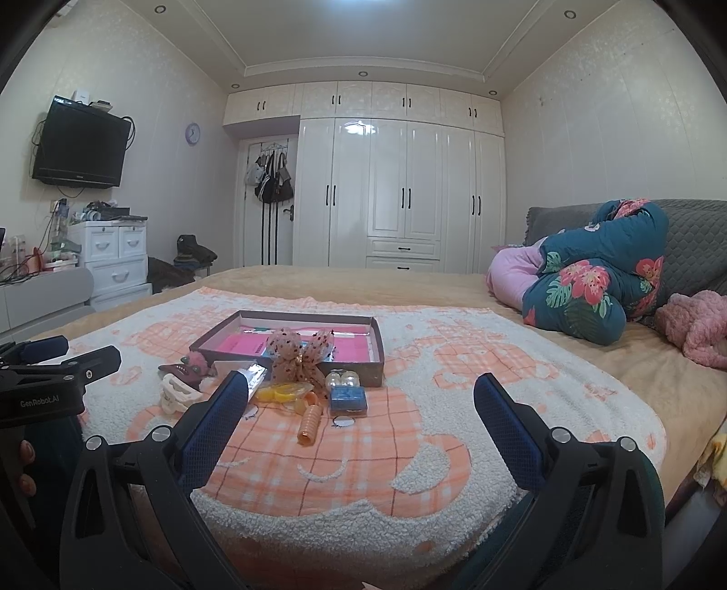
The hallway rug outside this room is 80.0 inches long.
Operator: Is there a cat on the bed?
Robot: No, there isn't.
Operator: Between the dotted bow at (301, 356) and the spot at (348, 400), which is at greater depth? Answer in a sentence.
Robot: For the dotted bow at (301, 356) versus the spot at (348, 400), the deeper object is the dotted bow.
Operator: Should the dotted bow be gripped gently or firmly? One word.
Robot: Gently
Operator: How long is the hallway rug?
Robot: 80.0 inches
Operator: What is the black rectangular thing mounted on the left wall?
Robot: It is a flat-screen television.
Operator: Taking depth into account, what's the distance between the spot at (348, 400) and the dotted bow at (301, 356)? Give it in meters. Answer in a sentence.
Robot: The actual distance between the spot at (348, 400) and the dotted bow at (301, 356) is close to 0.090 m.
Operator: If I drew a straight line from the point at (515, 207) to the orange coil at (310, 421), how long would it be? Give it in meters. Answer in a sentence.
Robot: The vector from the point at (515, 207) to the orange coil at (310, 421) has a length of 3.133 m.
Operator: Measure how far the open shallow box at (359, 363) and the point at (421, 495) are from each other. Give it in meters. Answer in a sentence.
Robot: The point at (421, 495) lies at a distance from the open shallow box at (359, 363) of about 0.212 m.
